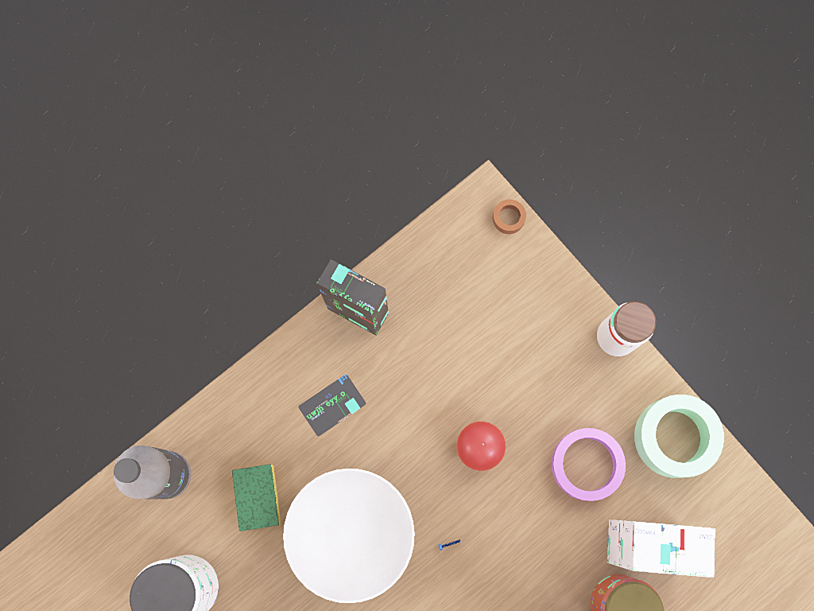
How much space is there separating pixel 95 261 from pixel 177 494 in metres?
1.207

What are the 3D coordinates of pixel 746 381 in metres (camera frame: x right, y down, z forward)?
(0.817, 0.183, 2.416)

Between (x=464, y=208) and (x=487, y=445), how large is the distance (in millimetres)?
368

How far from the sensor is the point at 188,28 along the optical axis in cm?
260.1

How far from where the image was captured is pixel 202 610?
1339mm

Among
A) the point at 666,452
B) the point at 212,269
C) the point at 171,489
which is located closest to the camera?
the point at 171,489

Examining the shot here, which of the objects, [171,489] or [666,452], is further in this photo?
[666,452]

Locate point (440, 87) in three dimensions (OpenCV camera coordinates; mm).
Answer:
(86, -558, 2565)

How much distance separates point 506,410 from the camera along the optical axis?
1.465m

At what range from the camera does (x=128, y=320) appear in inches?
96.61

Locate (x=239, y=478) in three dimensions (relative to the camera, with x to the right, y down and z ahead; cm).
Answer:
(-23.7, 24.5, 142.0)

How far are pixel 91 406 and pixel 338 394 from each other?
115.7cm

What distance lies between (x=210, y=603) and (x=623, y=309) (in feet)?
2.276

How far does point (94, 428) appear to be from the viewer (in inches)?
94.64

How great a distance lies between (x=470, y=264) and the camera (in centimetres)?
150.7

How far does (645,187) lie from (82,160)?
1.421m

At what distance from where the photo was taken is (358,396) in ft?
4.819

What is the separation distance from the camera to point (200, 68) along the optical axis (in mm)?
2579

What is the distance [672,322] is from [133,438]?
4.368ft

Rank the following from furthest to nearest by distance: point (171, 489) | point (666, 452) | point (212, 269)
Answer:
point (212, 269), point (666, 452), point (171, 489)

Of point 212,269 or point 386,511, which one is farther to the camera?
point 212,269

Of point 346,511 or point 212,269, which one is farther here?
point 212,269

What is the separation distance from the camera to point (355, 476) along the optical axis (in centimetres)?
140.6
